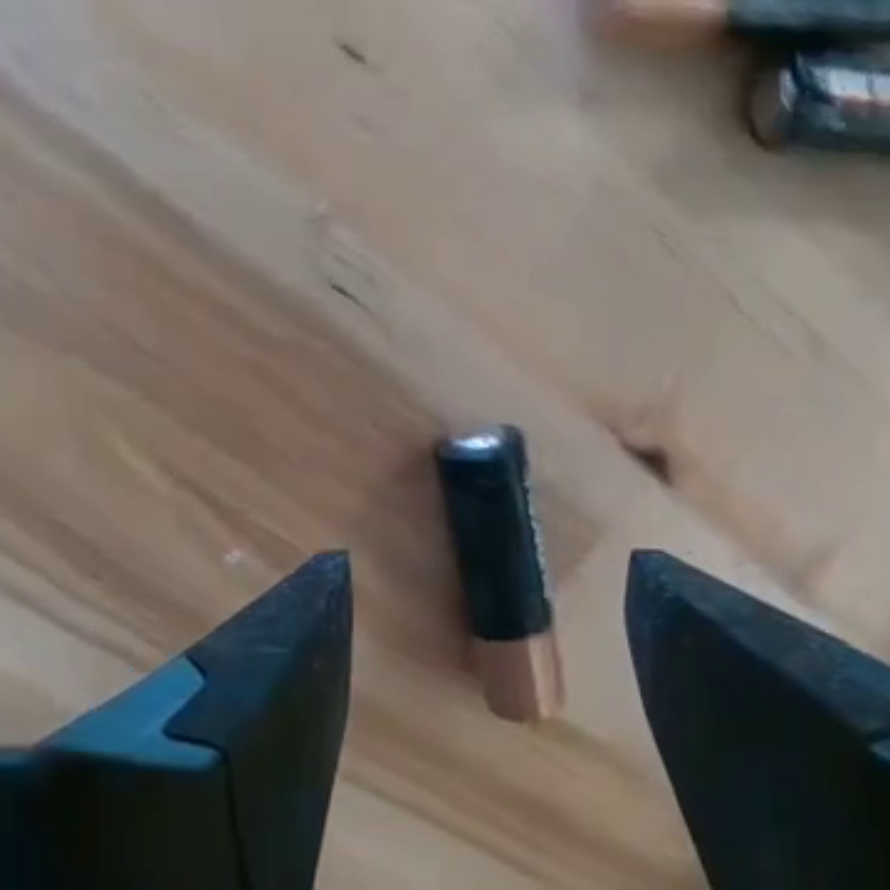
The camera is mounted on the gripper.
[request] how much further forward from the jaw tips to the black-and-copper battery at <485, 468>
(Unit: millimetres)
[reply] Around 20 mm.
